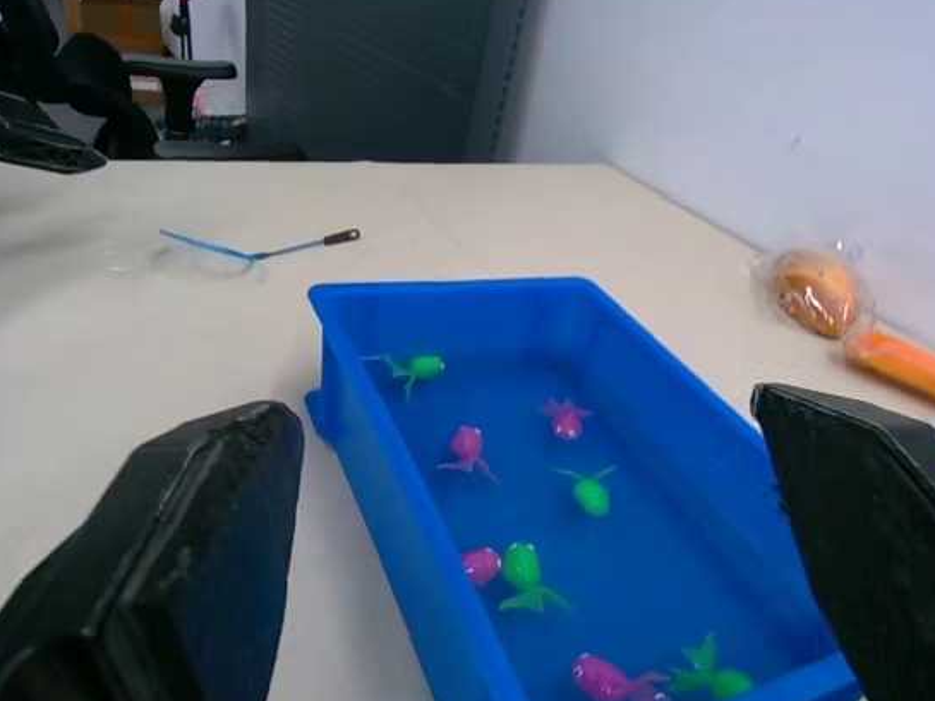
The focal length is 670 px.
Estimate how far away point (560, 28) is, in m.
0.988
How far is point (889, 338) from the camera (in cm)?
59.2
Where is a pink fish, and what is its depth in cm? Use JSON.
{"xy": [601, 679], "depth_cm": 26.1}
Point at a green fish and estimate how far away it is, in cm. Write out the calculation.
Pixel: (520, 568)
Opposite edges: (535, 609), (538, 556)
Apparent span = √((538 - 535)² + (609 - 556)²) = 53 px
True span ≈ 2.4 cm
Distance from the camera = focal length × true span / apparent span = 670 × 2.4 / 53 = 30.3 cm
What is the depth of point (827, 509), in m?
0.080
